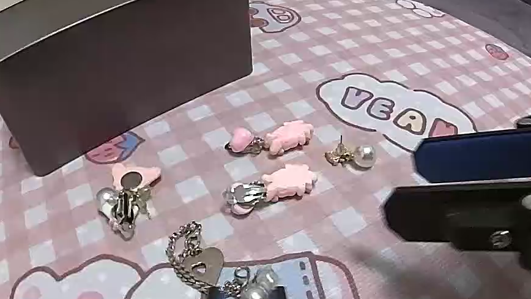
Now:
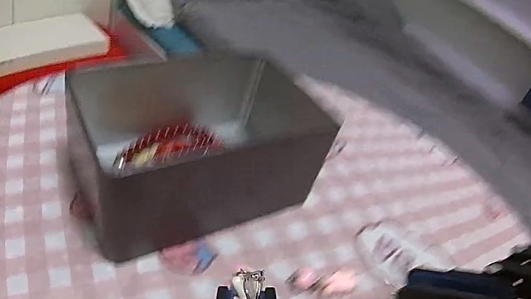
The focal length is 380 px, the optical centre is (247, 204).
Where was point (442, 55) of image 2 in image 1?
out of view
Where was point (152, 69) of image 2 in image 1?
out of view
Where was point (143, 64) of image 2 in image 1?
out of view
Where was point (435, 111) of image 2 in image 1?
[442, 4]
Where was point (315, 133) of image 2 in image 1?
out of view
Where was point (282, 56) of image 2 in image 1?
out of view
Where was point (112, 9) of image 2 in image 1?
out of view
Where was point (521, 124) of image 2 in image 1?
out of view
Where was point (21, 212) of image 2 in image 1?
out of view
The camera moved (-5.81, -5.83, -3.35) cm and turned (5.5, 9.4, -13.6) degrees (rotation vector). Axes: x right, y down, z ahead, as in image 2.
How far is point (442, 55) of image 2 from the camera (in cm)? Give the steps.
In image 1: out of view, so can't triangulate
Depth ~ 144.8 cm
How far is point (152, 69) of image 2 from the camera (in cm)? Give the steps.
In image 1: out of view, so can't triangulate
Depth ~ 22.0 cm
